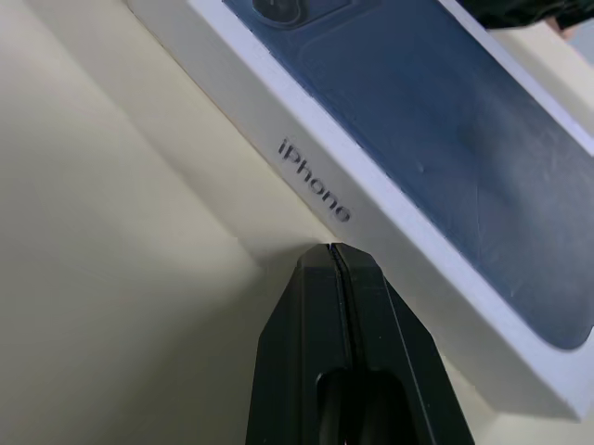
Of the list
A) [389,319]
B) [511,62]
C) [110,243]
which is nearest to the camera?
[389,319]

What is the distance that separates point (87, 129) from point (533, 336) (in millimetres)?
123

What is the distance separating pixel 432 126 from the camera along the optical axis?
0.101 meters

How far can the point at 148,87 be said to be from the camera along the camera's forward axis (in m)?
0.104

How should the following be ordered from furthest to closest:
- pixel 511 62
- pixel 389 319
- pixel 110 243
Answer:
1. pixel 511 62
2. pixel 110 243
3. pixel 389 319

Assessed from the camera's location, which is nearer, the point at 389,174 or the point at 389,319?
the point at 389,319

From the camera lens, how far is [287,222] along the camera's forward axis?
103mm

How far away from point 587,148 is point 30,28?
0.177 metres

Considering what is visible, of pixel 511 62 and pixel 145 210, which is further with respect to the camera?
pixel 511 62

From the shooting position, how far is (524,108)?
0.119 metres

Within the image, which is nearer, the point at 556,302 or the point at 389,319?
the point at 389,319

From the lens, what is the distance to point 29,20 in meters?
0.102

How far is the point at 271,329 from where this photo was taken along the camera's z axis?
0.217 ft

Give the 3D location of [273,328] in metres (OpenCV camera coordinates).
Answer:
(-0.004, 0.019, 0.066)

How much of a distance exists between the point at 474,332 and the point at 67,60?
0.131m

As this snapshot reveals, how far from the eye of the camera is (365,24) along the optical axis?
4.30 inches

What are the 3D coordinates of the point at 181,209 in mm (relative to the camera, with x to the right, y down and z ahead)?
(-31, -4, 96)

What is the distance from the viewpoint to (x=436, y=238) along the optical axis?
86mm

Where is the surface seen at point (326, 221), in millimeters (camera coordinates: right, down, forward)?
(8, -1, 105)

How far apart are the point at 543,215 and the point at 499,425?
0.060 m

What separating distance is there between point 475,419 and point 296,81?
103 mm

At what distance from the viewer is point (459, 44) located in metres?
0.121

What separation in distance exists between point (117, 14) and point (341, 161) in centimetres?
8.8
